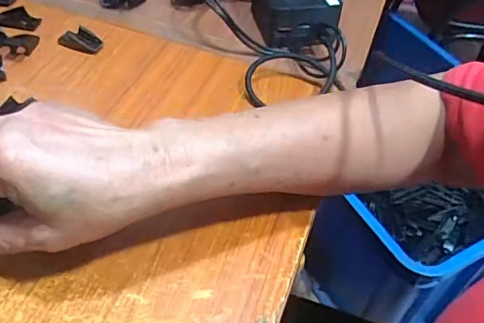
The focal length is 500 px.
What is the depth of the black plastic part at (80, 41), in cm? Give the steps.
Edges: (62, 34), (103, 47)
Real size ≈ 4.0 cm
Size in pixels = √((103 − 62)² + (47 − 34)²) = 43 px
Distance from the camera = focal length × real size ÷ size in pixels = 500 × 4.0 ÷ 43 = 46.5 cm
